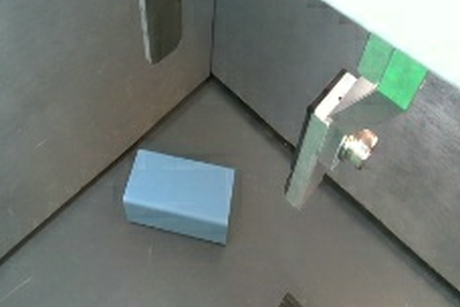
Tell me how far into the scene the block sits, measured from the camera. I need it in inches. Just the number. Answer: 11.7
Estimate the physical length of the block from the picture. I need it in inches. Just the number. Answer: 3.9
